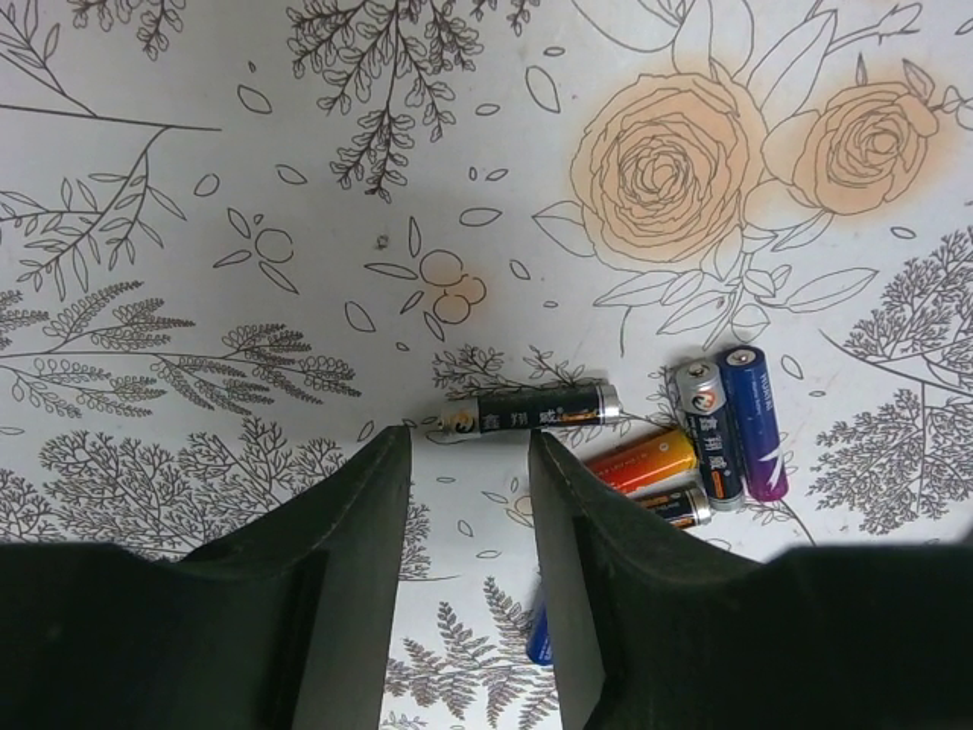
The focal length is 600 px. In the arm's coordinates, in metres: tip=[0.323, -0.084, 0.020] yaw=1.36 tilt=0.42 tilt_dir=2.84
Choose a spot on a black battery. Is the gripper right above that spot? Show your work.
Black battery: at (525, 411)
Spot straight below the gripper: (469, 440)
Error right in the image ≈ 0.013 m
Error up in the image ≈ 0.009 m
Image right, in the arm's axes = (cos(yaw), sin(yaw)) = (cos(1.36), sin(1.36)) = (0.209, 0.978)
Image up, in the arm's axes = (-sin(yaw), cos(yaw)) = (-0.978, 0.209)
Move = error right * image right + error up * image up = 0.013 * (0.209, 0.978) + 0.009 * (-0.978, 0.209) = (-0.006, 0.015) m
New position = tip + move = (0.323, -0.084) + (-0.006, 0.015) = (0.317, -0.069) m
Length of the move = sqrt((-0.006)^2 + 0.015^2) = 0.016 m
Lined up (within 0.02 m)? 0.016 < 0.02, so yes
